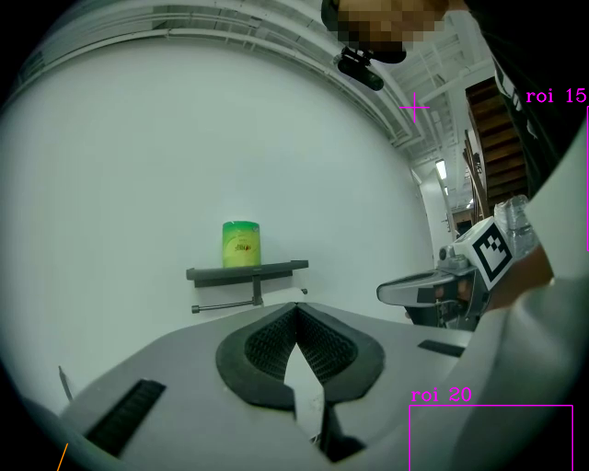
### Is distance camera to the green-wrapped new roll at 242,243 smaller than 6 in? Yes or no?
no

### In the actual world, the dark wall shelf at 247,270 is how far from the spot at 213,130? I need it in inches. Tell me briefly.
About 19.1 in, straight-line.

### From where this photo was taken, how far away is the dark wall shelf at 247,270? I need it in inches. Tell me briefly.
10.9 in.

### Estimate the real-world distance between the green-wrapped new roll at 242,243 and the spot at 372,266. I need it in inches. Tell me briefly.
27.1 in or so.

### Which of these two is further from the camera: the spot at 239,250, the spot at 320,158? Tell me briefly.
That's the spot at 320,158.

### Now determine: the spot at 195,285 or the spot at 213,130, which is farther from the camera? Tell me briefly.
It's the spot at 213,130.

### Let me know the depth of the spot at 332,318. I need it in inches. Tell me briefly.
Depth: 3.0 in.

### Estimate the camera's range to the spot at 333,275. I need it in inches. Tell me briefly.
Maybe 21.0 in.

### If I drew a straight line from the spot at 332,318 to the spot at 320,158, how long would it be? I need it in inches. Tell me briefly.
27.5 in or so.

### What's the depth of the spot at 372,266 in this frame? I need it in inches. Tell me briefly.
The depth is 27.3 in.

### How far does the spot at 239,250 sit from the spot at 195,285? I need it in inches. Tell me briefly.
Approximately 6.3 in.

